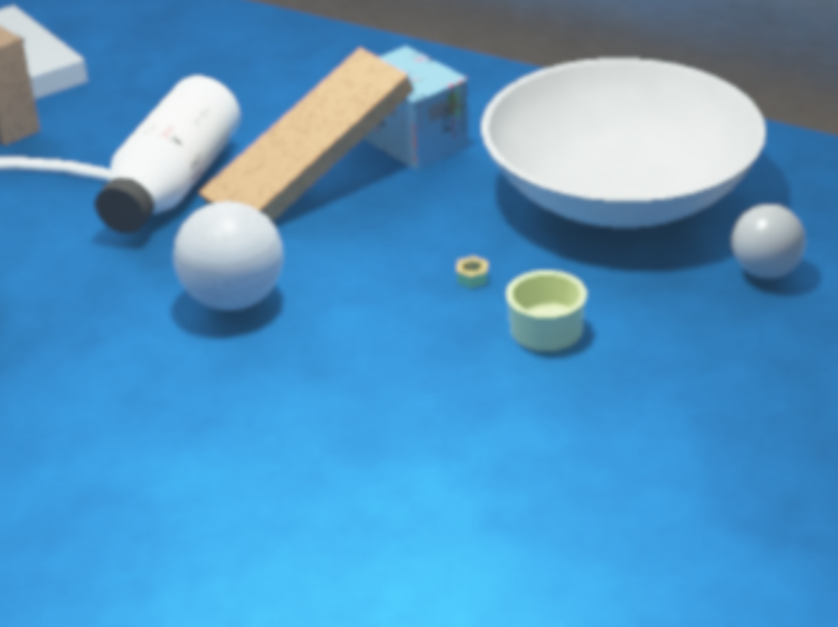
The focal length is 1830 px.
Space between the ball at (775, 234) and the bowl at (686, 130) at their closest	2.1 cm
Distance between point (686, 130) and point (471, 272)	19.0 cm
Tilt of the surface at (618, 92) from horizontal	55 deg
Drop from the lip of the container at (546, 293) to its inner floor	1.8 cm
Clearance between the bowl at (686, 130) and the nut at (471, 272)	4.7 cm
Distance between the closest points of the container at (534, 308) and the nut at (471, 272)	3.4 cm
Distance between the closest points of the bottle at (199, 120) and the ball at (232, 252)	4.7 cm
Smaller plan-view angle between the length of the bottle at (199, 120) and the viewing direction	20 deg
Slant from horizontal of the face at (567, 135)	35 deg
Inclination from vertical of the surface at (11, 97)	0 deg
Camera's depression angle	35 deg
